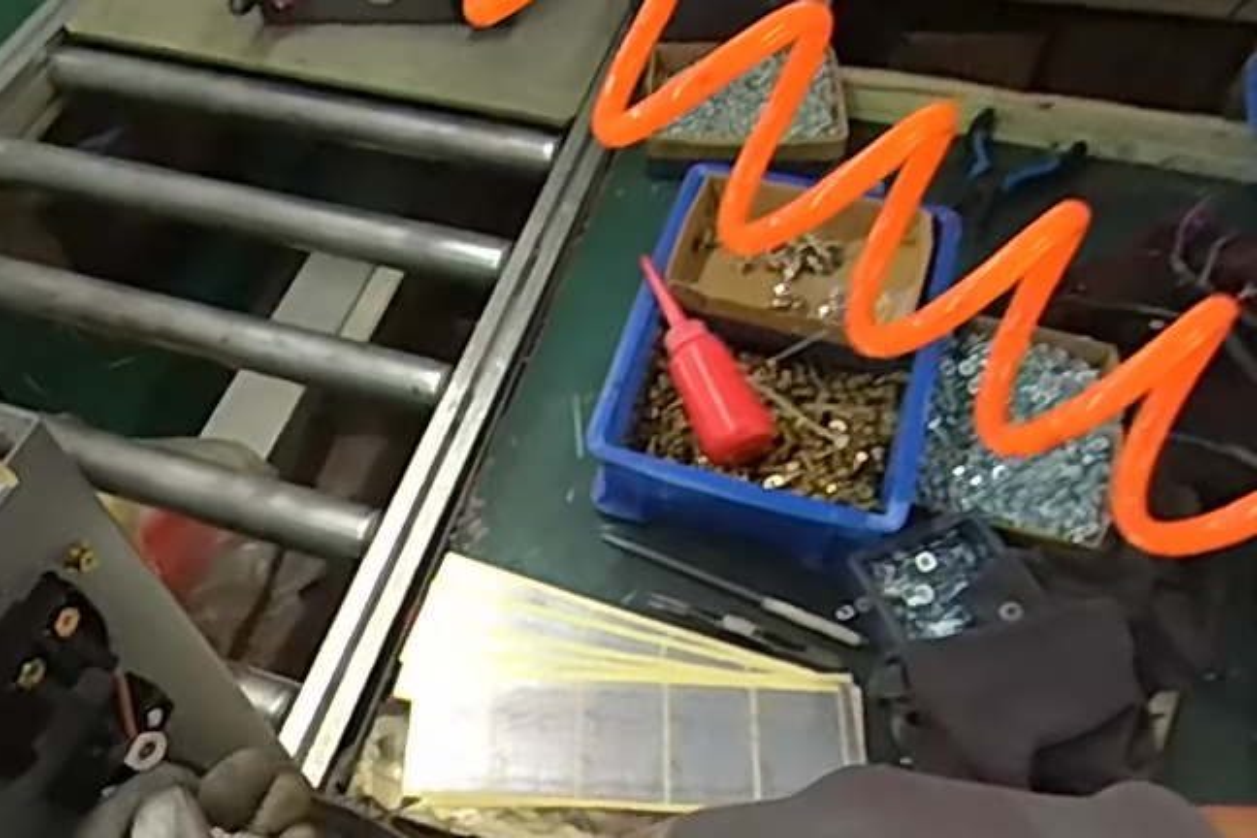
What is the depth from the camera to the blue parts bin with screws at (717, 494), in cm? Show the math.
Opposite edges: (715, 162), (650, 521)
True size across the view ~ 26.8 cm
Size in the image = sqrt((715 - 650)**2 + (521 - 162)**2) = 365 px
Focal length ~ 1080 px
Depth = focal length * true size / size in the image = 1080 * 26.8 / 365 = 79.3 cm
